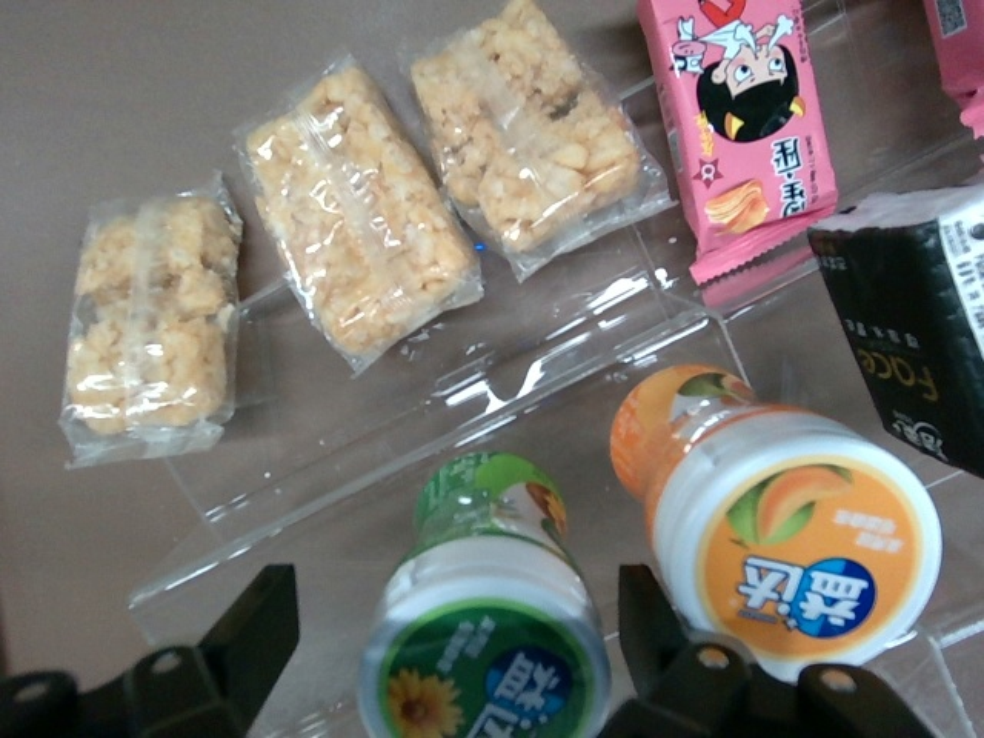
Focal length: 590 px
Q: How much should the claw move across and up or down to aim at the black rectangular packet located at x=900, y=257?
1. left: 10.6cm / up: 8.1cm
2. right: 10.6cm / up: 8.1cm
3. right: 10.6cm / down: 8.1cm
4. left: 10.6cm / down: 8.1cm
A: 2
